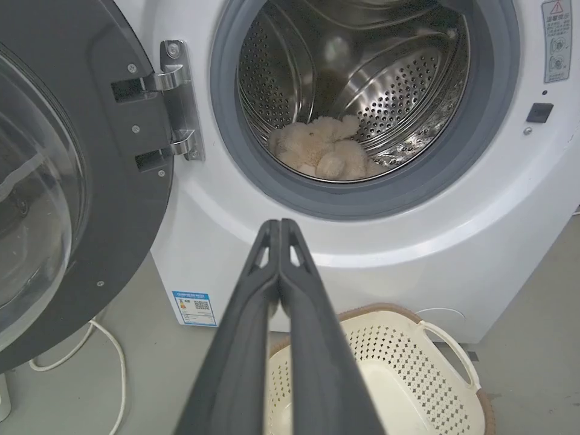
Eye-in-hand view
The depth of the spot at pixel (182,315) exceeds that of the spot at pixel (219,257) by 12 cm.
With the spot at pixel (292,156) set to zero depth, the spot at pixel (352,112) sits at 17 cm.
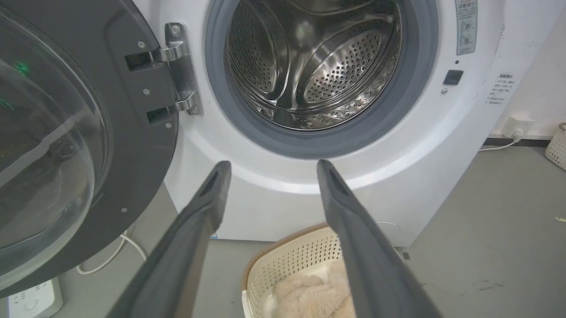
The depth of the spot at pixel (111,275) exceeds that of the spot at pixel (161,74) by 27 cm.
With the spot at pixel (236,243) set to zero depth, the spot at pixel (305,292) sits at -21 cm.
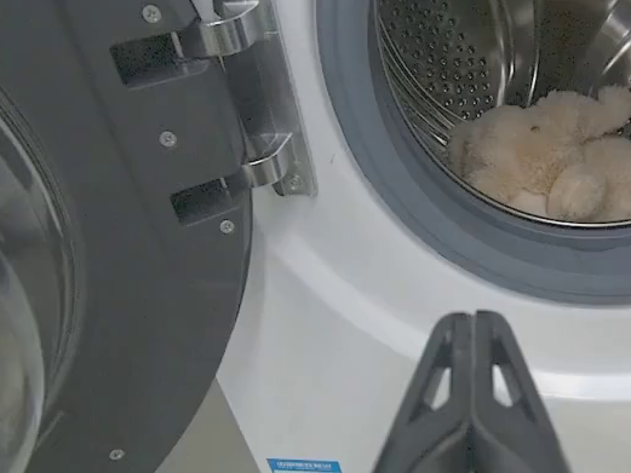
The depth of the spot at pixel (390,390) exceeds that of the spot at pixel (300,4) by 12 cm.
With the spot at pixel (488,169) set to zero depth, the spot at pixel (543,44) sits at 14 cm.
